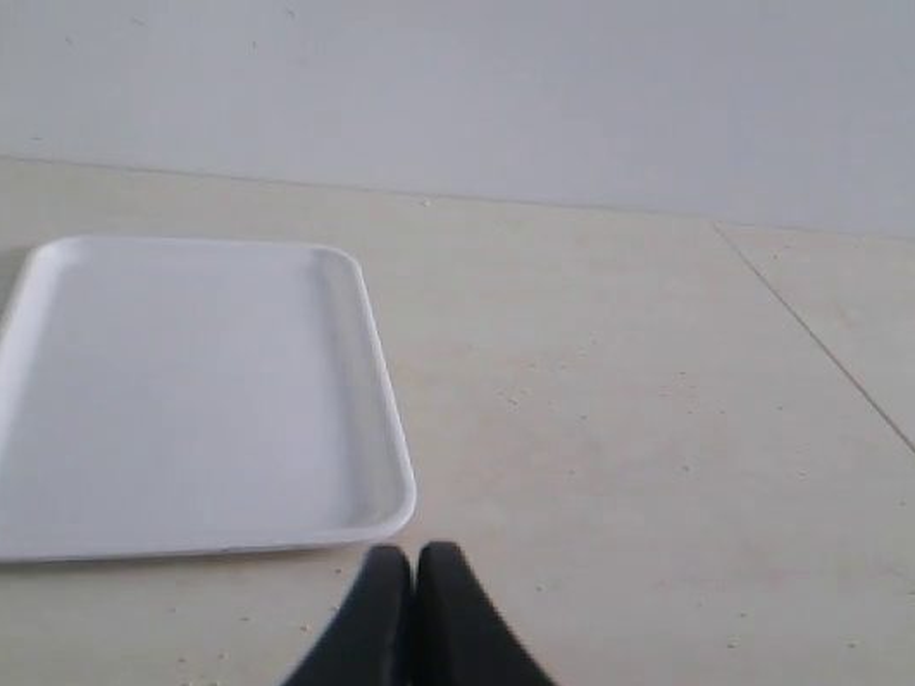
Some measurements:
Prompt: Is the tray @ [176, 397] left or right of the robot hand?
Response: left

Prompt: In this picture, how far from the camera is the tray @ [176, 397]?
Response: 43.9 cm

